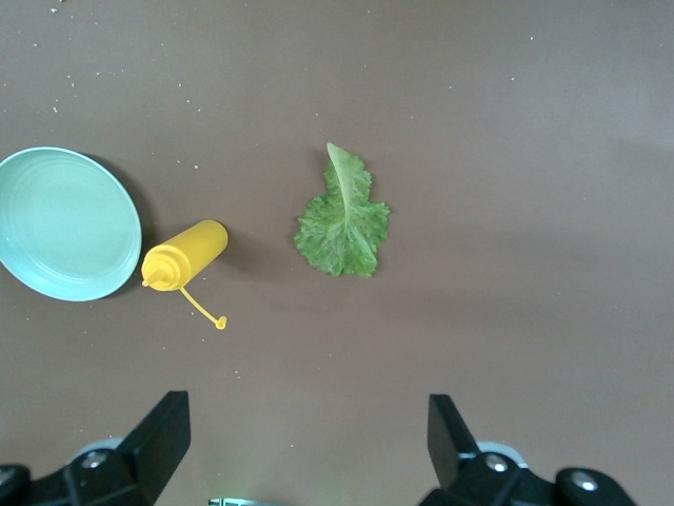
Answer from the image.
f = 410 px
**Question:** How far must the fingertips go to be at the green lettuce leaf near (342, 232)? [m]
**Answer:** 0.358 m.

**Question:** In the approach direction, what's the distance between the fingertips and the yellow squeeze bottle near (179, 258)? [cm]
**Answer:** 24.0 cm.

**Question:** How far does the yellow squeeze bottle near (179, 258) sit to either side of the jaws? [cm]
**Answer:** 14.4 cm to the left.

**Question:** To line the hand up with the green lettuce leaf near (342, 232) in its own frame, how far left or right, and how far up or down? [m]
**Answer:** 0.018 m to the right / 0.047 m up.

